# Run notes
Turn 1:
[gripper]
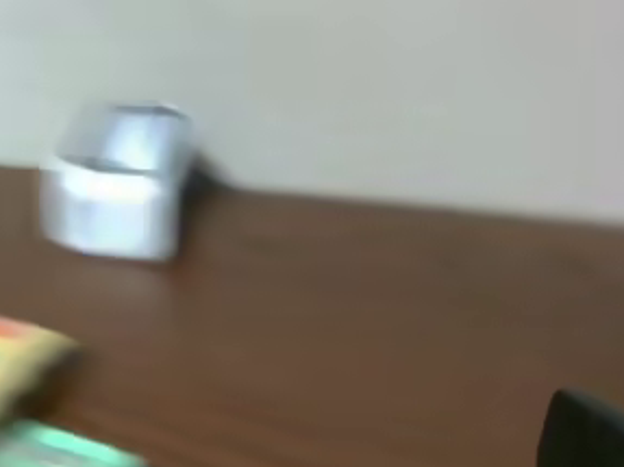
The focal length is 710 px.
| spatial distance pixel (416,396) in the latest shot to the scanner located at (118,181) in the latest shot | 238 mm |
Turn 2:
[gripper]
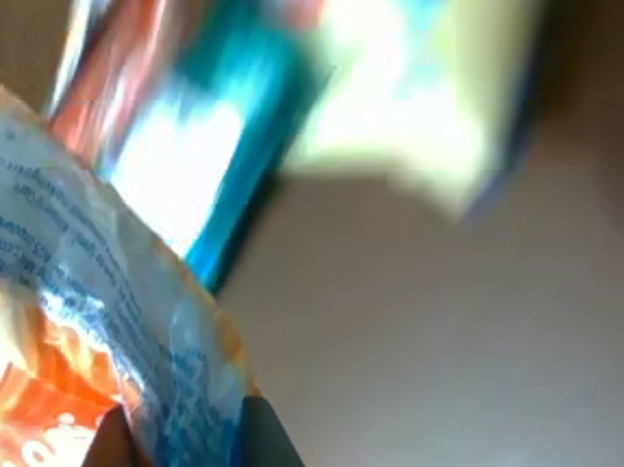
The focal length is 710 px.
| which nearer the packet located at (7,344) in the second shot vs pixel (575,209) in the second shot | the packet located at (7,344) in the second shot |
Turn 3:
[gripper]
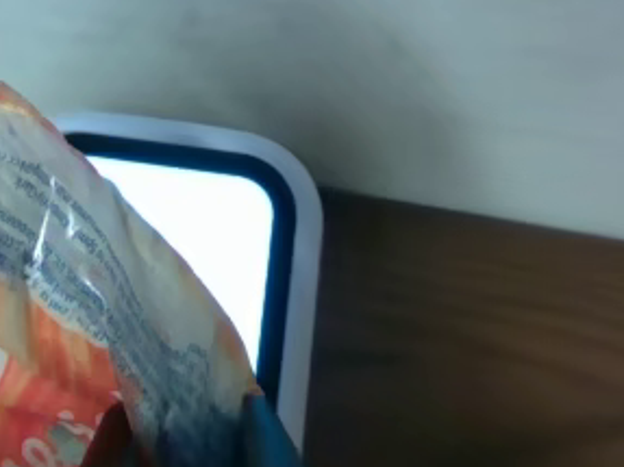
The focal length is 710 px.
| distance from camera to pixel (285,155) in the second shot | 259 mm |
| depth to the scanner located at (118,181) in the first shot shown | 476 mm |
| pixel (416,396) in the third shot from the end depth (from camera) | 396 mm |
